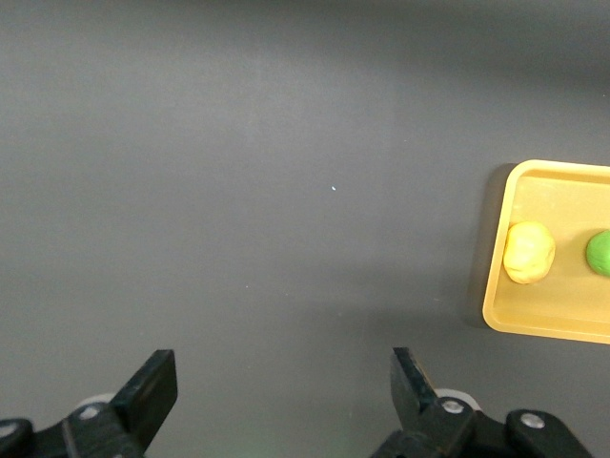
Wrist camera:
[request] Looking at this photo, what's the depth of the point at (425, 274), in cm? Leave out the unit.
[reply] 58.9
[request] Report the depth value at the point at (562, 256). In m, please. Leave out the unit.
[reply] 0.567
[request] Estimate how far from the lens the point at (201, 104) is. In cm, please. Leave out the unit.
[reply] 56.7
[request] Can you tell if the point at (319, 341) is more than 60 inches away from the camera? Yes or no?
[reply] No
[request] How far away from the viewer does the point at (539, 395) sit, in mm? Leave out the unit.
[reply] 609
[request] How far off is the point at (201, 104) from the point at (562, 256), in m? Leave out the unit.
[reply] 0.605
